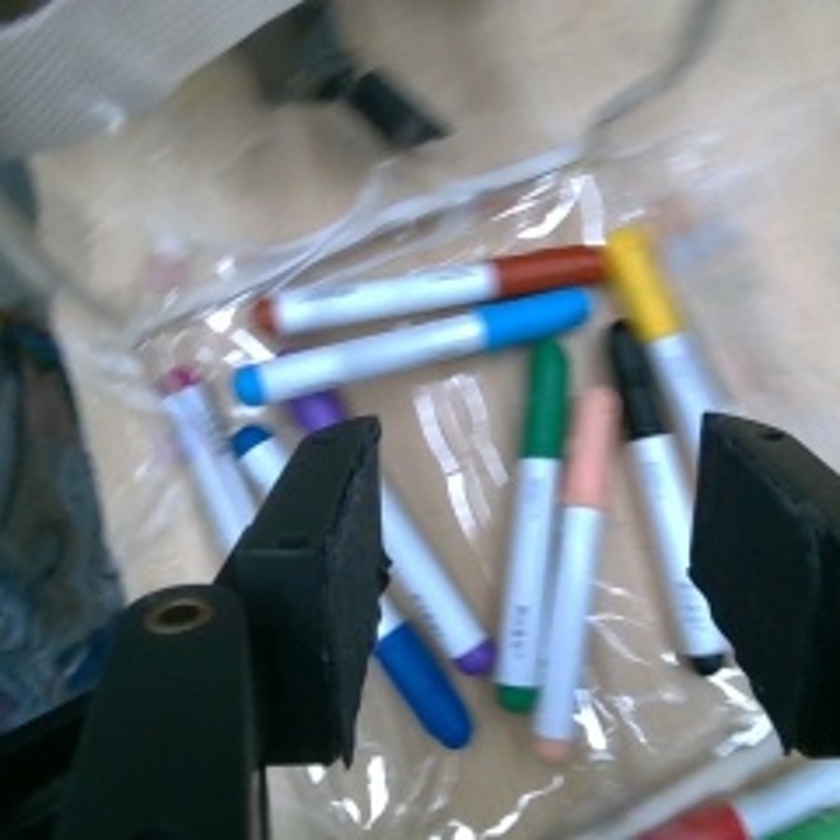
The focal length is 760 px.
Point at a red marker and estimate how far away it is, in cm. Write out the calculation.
Position in the image: (337, 306)
Edge pixels: (257, 318), (599, 260)
Size in pixels = sqrt((599 - 257)^2 + (318 - 260)^2) = 347 px
True size ≈ 13.1 cm
Depth = focal length * true size / size in pixels = 760 * 13.1 / 347 = 28.7 cm
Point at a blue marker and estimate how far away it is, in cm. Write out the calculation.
Position in the image: (505, 323)
Edge pixels: (237, 387), (588, 304)
Size in pixels = sqrt((588 - 237)^2 + (387 - 304)^2) = 361 px
True size ≈ 13.3 cm
Depth = focal length * true size / size in pixels = 760 * 13.3 / 361 = 28.0 cm
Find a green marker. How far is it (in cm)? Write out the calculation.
Position in the image: (540, 467)
Edge pixels: (513, 708), (553, 339)
Size in pixels = sqrt((553 - 513)^2 + (708 - 339)^2) = 371 px
True size ≈ 13.4 cm
Depth = focal length * true size / size in pixels = 760 * 13.4 / 371 = 27.5 cm
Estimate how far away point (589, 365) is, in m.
0.299
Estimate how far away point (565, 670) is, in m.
0.263
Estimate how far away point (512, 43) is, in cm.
32.5
